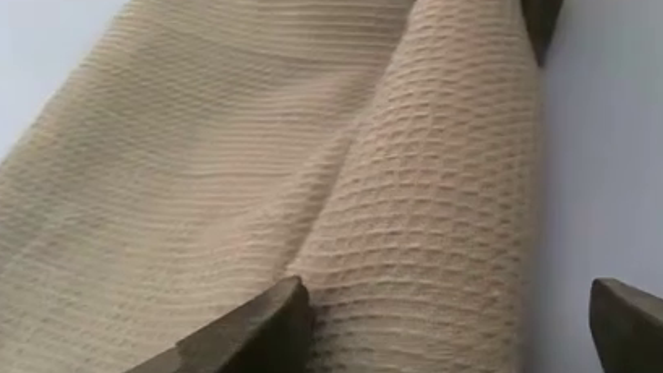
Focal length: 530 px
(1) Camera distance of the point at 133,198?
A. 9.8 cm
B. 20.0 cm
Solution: B. 20.0 cm
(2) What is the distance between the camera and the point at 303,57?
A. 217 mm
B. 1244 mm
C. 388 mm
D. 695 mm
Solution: A. 217 mm
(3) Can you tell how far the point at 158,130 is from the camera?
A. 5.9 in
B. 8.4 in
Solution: B. 8.4 in
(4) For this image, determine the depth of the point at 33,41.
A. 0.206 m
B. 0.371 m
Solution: B. 0.371 m
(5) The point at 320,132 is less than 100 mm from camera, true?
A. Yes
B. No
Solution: B. No
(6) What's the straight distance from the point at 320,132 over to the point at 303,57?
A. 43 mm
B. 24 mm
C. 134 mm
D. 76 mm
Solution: A. 43 mm
